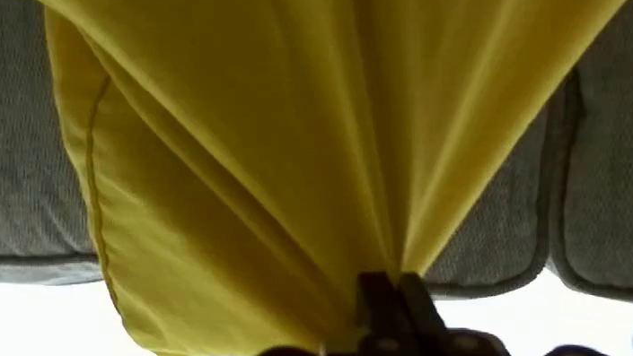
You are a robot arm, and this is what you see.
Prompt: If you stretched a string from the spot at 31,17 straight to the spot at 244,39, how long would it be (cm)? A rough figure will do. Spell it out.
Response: twenty-nine centimetres

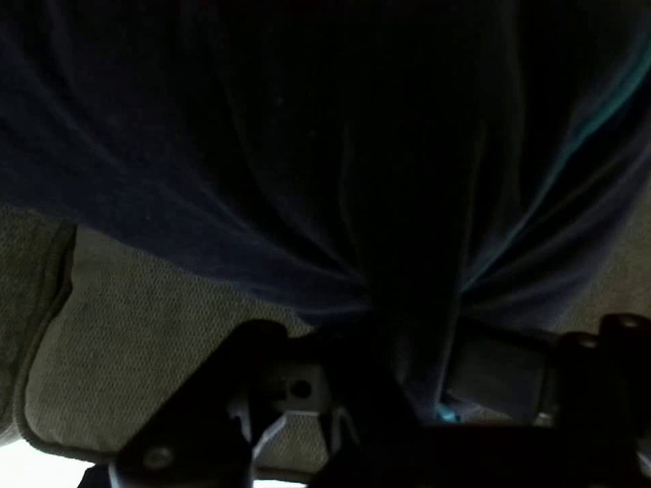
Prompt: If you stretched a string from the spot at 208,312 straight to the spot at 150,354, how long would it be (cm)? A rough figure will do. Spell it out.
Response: five centimetres

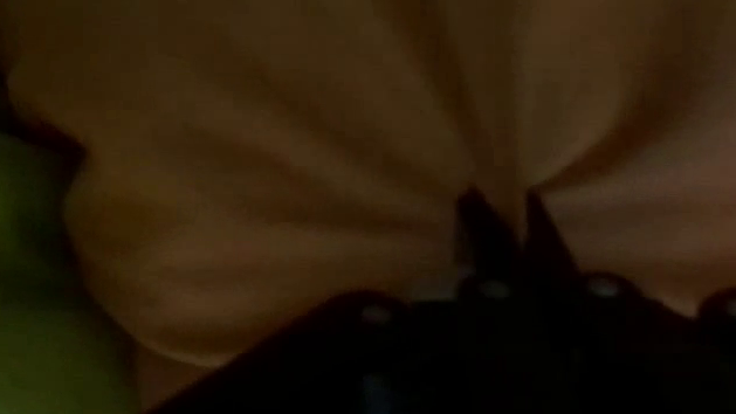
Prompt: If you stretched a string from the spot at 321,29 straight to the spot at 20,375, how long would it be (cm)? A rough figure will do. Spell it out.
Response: ten centimetres

